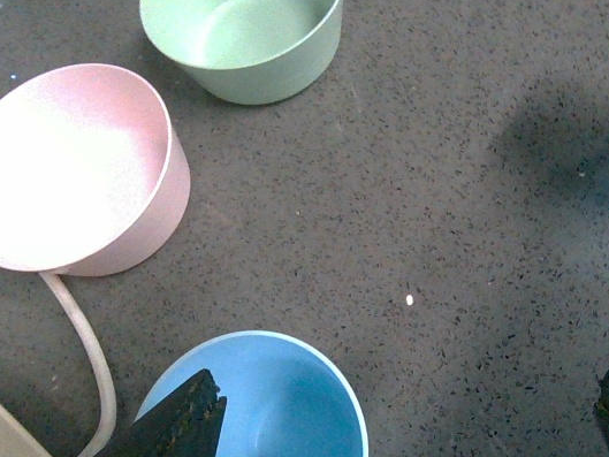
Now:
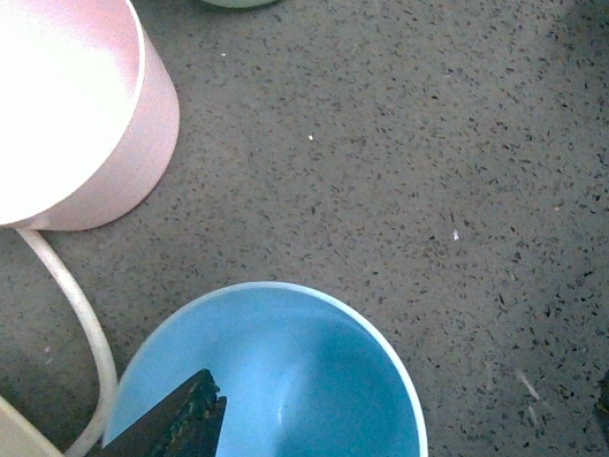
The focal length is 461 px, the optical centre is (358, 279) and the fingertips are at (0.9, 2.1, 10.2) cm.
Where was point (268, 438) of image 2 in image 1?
out of view
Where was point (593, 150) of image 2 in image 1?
[519, 239]
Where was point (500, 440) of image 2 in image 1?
out of view
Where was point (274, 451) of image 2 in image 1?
out of view
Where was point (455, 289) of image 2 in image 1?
[407, 343]
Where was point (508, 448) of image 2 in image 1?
out of view
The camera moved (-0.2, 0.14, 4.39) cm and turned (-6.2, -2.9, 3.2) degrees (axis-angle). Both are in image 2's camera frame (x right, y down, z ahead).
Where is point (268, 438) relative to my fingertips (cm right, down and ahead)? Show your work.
Match in image 1: out of view, so can't triangulate
Depth by eye ≈ 18.1 cm
Right of the camera = (x − centre x) × depth ÷ focal length = (268 − 358) × 18.1 ÷ 461 = -3.5 cm
Down from the camera = (y − centre y) × depth ÷ focal length = (438 − 279) × 18.1 ÷ 461 = 6.2 cm
Offset = (right, down, depth) − fingertips = (-3.5, 6.2, 18.1) − (0.9, 2.1, 10.2) = (-4.4, 4.1, 7.9) cm
Is that point where the fingertips would close? no
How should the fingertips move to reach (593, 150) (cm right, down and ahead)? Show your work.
Match in image 1: (519, 239)
Lens distortion: small
Corrected for the turn = (519, 239) rotated by (6.2, 2.9, -3.2) degrees = (545, 177)
Disparity in x = 545 − 593 = -48 px
Pixels from centre = 545 − 358 = 187 px
Depth = (focal length × move right − pixels from centre × move ahead) ÷ disparity = (461 × (-0.2) − 187 × 4.39) ÷ (-48) = (-92.2 − 820.93) ÷ (-48) = -913.13 ÷ (-48) = 19.0 cm
Right of the camera = (x − centre x) × depth ÷ focal length = (593 − 358) × 19.0 ÷ 461 = 9.7 cm
Down from the camera = (y − centre y) × depth ÷ focal length = (150 − 279) × 19.0 ÷ 461 = -5.3 cm
Offset = (right, down, depth) − fingertips = (9.7, -5.3, 19.0) − (0.9, 2.1, 10.2) = (8.8, -7.4, 8.8) cm
Is that point where the fingertips would close? no
